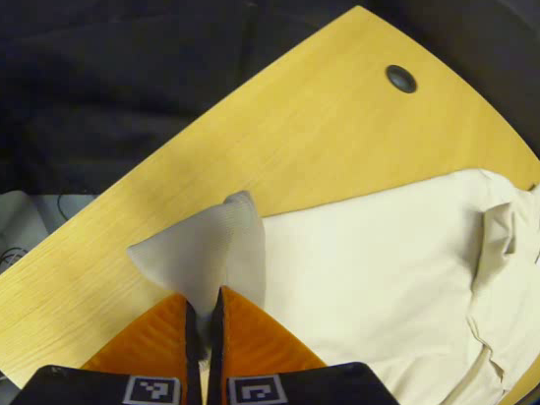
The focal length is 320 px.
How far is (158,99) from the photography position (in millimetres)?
788

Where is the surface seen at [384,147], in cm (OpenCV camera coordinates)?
(13.2, -6.5, 33.8)

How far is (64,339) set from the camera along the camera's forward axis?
198mm

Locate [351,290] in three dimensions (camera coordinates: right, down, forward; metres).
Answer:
(0.075, 0.090, 0.268)

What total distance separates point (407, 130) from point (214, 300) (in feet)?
1.075

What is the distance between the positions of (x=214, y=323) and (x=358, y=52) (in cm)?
43.2

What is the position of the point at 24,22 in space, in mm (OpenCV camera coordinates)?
(-500, -421, 399)

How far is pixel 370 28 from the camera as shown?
430mm

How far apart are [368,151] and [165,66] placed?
1.954 feet

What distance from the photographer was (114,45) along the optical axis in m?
0.566

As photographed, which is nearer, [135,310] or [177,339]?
[177,339]

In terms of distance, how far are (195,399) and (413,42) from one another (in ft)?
1.924

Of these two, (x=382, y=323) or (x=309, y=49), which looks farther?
(x=309, y=49)

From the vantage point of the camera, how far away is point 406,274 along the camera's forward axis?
280 millimetres

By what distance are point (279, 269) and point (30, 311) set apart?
220 millimetres

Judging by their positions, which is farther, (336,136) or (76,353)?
(336,136)

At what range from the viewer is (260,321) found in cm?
12.1

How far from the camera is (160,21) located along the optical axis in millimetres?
540

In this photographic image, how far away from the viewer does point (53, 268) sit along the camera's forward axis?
215 millimetres

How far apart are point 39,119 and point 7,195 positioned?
55.5 cm

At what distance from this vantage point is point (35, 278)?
0.207m

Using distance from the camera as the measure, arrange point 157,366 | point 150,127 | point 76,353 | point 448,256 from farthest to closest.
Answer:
point 150,127 > point 448,256 > point 76,353 > point 157,366

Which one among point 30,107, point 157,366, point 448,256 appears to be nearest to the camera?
point 157,366
